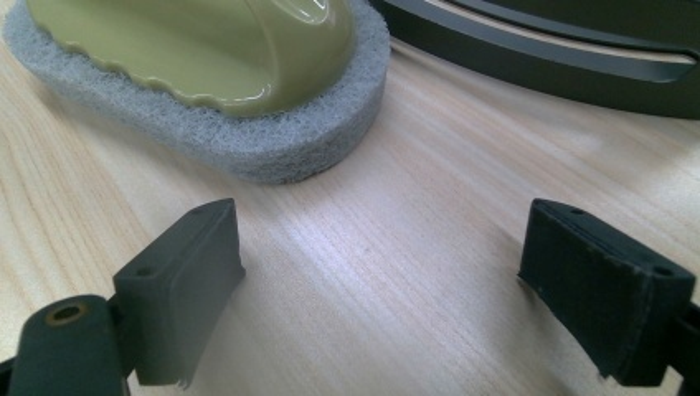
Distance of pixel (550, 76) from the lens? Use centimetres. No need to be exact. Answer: 13 cm.
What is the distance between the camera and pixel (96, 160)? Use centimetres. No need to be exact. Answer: 12 cm.
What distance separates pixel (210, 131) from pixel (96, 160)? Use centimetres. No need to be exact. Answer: 5 cm.
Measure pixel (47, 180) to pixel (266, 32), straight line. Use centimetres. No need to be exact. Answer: 9 cm.
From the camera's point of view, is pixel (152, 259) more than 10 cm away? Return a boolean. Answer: False
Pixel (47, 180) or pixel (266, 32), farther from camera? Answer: Pixel (47, 180).
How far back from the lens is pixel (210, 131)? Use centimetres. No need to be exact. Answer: 10 cm.
